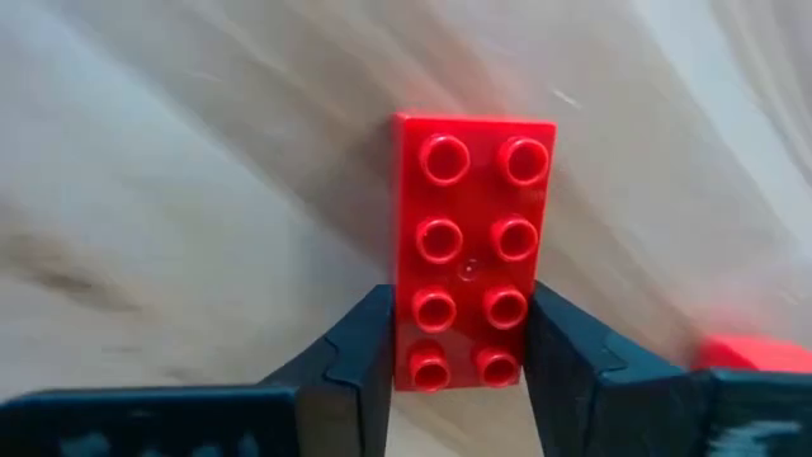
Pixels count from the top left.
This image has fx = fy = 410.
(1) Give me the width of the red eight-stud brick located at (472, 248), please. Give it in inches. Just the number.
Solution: 1.1
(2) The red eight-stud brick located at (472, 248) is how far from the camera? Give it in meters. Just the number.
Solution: 0.084
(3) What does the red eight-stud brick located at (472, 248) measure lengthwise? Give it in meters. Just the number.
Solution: 0.059
